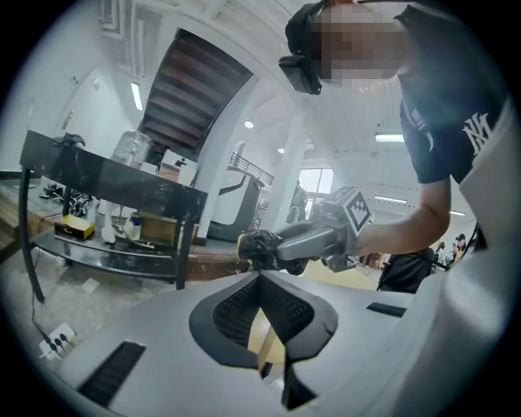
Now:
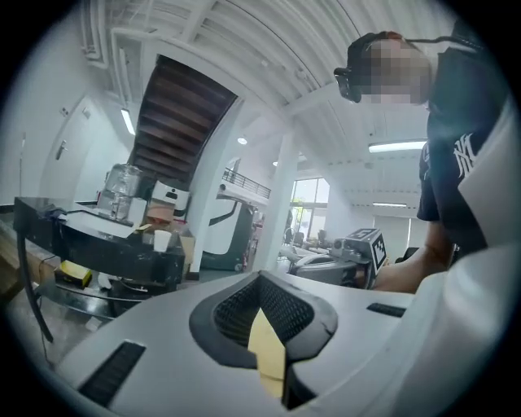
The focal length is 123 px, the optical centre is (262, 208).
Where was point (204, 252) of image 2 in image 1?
[212, 222]
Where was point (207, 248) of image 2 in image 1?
[215, 217]
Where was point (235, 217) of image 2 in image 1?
[243, 190]
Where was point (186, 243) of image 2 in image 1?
hidden
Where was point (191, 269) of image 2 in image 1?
[199, 234]
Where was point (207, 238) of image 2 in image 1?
[215, 208]
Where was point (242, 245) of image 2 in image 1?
[248, 218]
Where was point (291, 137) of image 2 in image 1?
[301, 118]
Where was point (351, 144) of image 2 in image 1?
[358, 133]
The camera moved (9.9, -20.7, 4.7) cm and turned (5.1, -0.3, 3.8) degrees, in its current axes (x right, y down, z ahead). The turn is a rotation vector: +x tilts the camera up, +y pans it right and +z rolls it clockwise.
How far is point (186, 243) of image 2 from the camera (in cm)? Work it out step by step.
Match in image 1: hidden, so can't triangulate
Depth ≈ 101.7 cm
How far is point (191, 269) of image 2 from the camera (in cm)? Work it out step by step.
Match in image 1: (199, 234)
Lens distortion: too large to triangulate
Depth ≈ 107.9 cm
